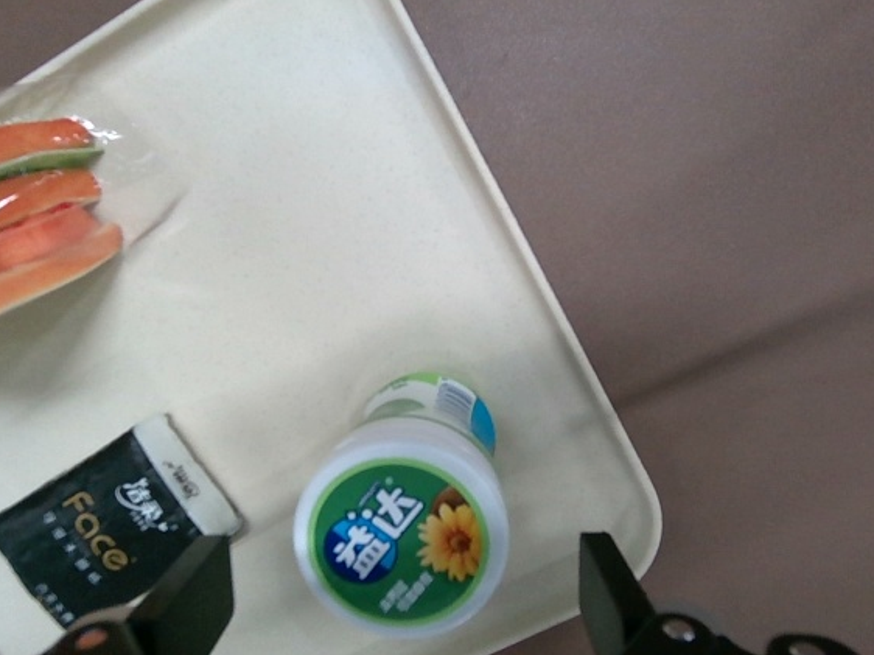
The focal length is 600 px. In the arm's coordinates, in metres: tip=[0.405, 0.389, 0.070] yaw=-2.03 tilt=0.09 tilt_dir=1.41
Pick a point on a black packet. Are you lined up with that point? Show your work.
Black packet: at (101, 531)
Going straight down, the gripper lands at: (410, 539)
Offset right in the image ≈ -0.118 m
Offset up in the image ≈ -0.024 m
Image right, in the arm's axes = (cos(yaw), sin(yaw)) = (cos(-2.03), sin(-2.03)) = (-0.443, -0.896)
Image up, in the arm's axes = (-sin(yaw), cos(yaw)) = (0.896, -0.443)
Move = offset right * image right + offset up * image up = -0.118 * (-0.443, -0.896) + (-0.024) * (0.896, -0.443) = (0.031, 0.116) m
Goal = tip + move = (0.405, 0.389) + (0.031, 0.116) = (0.436, 0.505) m
Length of the move = sqrt(0.031^2 + 0.116^2) = 0.120 m
Lined up (within 0.02 m)? 0.120 >= 0.02, so no
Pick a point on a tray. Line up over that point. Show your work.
Tray: at (342, 251)
Going straight down, the gripper lands at: (410, 539)
Offset right in the image ≈ -0.034 m
Offset up in the image ≈ 0.073 m
Image right, in the arm's axes = (cos(yaw), sin(yaw)) = (cos(-2.03), sin(-2.03)) = (-0.443, -0.896)
Image up, in the arm's axes = (-sin(yaw), cos(yaw)) = (0.896, -0.443)
Move = offset right * image right + offset up * image up = -0.034 * (-0.443, -0.896) + 0.073 * (0.896, -0.443) = (0.080, -0.002) m
Goal = tip + move = (0.405, 0.389) + (0.080, -0.002) = (0.485, 0.387) m
Length of the move = sqrt(0.080^2 + (-0.002)^2) = 0.080 m
Lined up before moving (within 0.02 m)? 0.080 >= 0.02, so no
